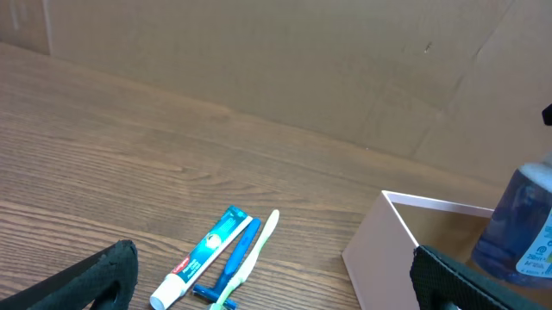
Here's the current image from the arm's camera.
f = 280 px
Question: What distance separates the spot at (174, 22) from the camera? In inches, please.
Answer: 20.3 inches

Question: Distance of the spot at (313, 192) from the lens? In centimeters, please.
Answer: 43.0 centimeters

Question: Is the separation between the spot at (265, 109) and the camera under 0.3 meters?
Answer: no

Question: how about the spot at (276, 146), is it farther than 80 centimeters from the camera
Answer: no

